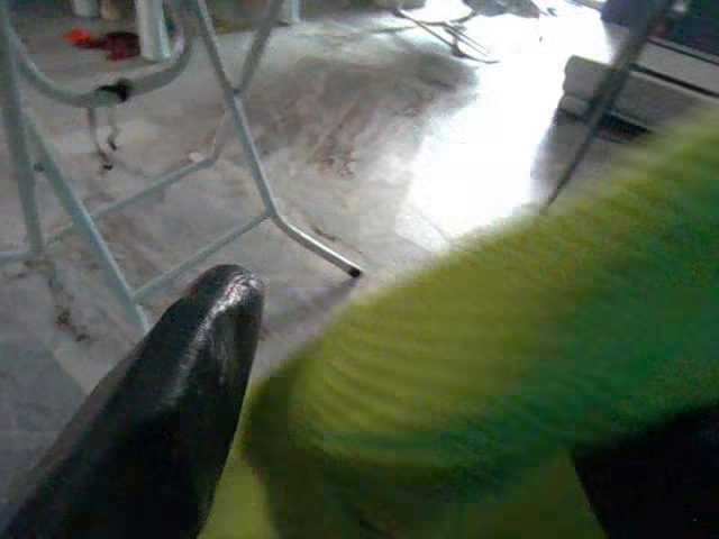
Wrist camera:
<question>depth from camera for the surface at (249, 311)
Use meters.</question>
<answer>0.088 meters</answer>
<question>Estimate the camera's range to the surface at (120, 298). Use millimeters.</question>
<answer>761 millimeters</answer>
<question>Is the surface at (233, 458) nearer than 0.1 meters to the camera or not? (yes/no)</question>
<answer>Yes</answer>
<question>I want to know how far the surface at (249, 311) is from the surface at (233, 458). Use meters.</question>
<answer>0.027 meters</answer>
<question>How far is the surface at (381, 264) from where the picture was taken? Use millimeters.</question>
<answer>1105 millimeters</answer>
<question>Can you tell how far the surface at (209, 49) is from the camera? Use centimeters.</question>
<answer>80.5 centimeters</answer>
